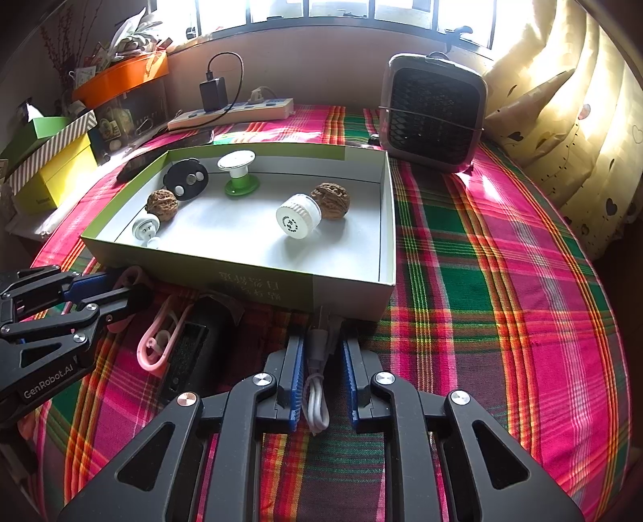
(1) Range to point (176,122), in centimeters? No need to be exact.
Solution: 37 cm
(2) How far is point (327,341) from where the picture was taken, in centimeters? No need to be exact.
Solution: 12 cm
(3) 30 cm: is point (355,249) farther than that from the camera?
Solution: no
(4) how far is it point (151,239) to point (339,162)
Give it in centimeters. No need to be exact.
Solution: 18 cm
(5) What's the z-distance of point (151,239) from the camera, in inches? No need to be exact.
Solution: 6 in
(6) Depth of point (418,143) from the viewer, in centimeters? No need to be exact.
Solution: 23 cm
